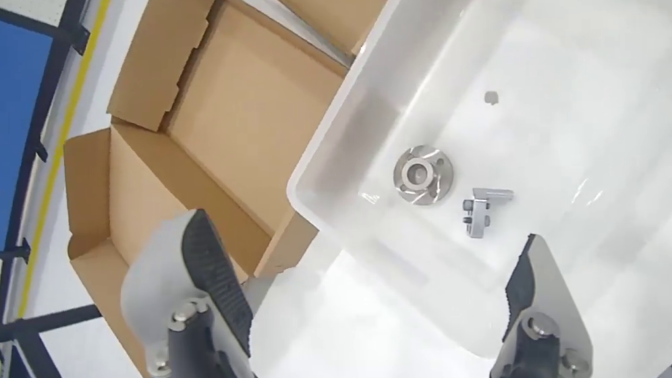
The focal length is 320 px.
Operator: How wide does the hand have to open to take the disc @ x=424, y=175 in inches? Roughly is fine. Don't use digits.
Robot: Two inches
Operator: Checking: how far is the disc @ x=424, y=175 from my camera right now in inches? Roughly is fine. Don't use digits.
Robot: Eleven inches
